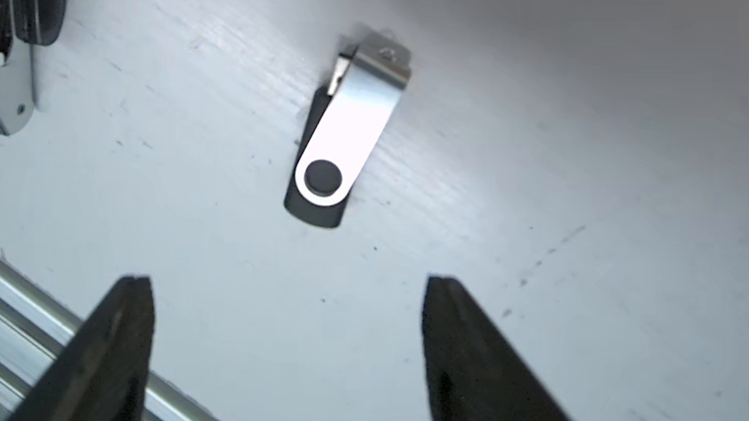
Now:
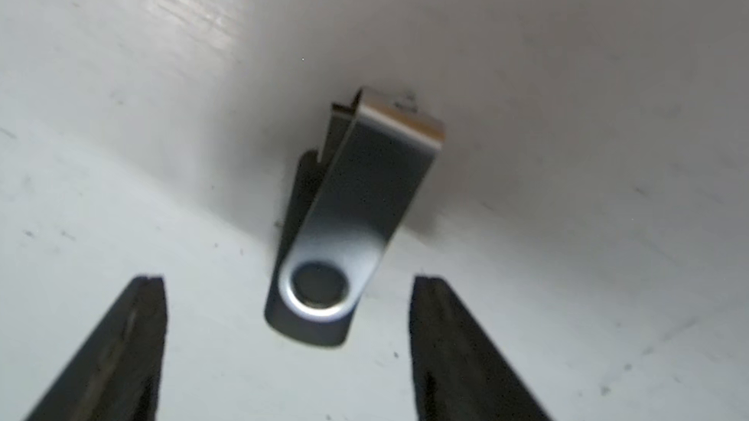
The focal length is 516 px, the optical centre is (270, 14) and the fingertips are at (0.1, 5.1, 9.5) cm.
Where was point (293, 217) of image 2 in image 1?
[307, 133]
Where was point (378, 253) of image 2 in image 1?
[364, 158]
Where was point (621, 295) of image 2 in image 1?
[532, 204]
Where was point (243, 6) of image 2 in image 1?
out of view
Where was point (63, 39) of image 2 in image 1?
[163, 1]
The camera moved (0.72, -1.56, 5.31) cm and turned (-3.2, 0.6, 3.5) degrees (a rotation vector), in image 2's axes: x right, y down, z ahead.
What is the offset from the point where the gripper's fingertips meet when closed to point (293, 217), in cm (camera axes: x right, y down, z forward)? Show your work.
In image 1: (307, 133)
Lens distortion: small
With the camera's turn undone = (307, 133) rotated by (3.2, -0.6, -3.5) degrees = (307, 101)
Parallax in y = 101 − 217 = -116 px
Pixels from centre = 101 − 14 = 87 px
Depth = (focal length × move down − pixels from centre × move ahead) / parallax = (516 × (-1.56) − 87 × 5.31) / (-116) = (-804.96 − 461.97) / (-116) = -1266.93 / (-116) = 10.9 cm
Right of the camera ≈ 0.5 cm
Down from the camera ≈ 4.0 cm
Offset = (right, down, depth) − fingertips = (0.5, 4.0, 10.9) − (0.1, 5.1, 9.5) = (0.4, -1.1, 1.4) cm
Is that point where the fingertips would close? no
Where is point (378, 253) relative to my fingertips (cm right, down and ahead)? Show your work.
In image 1: (364, 158)
Lens distortion: small
With the camera's turn undone = (364, 158) rotated by (3.2, -0.6, -3.5) degrees = (365, 121)
Parallax in y = 121 − 253 = -132 px
Pixels from centre = 121 − 14 = 107 px
Depth = (focal length × move down − pixels from centre × move ahead) / parallax = (516 × (-1.56) − 107 × 5.31) / (-132) = (-804.96 − 568.17) / (-132) = -1373.13 / (-132) = 10.4 cm
Right of the camera ≈ 2.2 cm
Down from the camera ≈ 4.5 cm
Offset = (right, down, depth) − fingertips = (2.2, 4.5, 10.4) − (0.1, 5.1, 9.5) = (2.1, -0.6, 0.9) cm
Is that point where the fingertips would close? maybe
